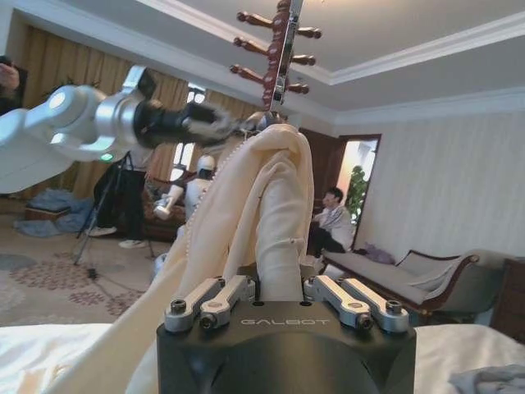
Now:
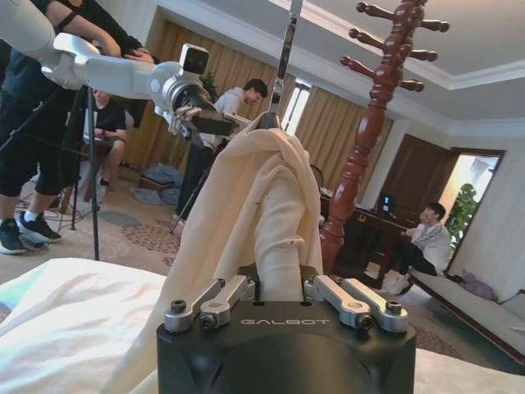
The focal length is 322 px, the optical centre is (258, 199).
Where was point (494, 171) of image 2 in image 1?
[376, 152]
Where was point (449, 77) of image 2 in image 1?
[328, 74]
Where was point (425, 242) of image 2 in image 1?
[331, 224]
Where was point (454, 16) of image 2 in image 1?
[326, 20]
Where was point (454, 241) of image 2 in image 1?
[354, 218]
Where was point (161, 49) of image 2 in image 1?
[27, 59]
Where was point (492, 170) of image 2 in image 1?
[374, 151]
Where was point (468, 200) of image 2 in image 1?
[360, 180]
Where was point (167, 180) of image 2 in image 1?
[62, 207]
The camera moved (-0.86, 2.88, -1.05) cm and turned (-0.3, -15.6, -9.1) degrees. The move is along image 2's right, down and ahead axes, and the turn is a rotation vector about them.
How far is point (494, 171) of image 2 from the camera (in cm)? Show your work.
In image 1: (376, 152)
Lens distortion: small
With the camera's turn undone = (376, 152) rotated by (0.3, 15.6, 9.1) degrees = (497, 173)
Shift in x = 497 − 494 = 3 px, too small to triangulate
Depth ≈ 390.7 cm
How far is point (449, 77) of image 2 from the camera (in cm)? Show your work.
In image 1: (328, 74)
Lens distortion: small
With the camera's turn undone = (328, 74) rotated by (0.3, 15.6, 9.1) degrees = (451, 79)
Shift in x = 451 − 449 = 2 px, too small to triangulate
Depth ≈ 361.0 cm
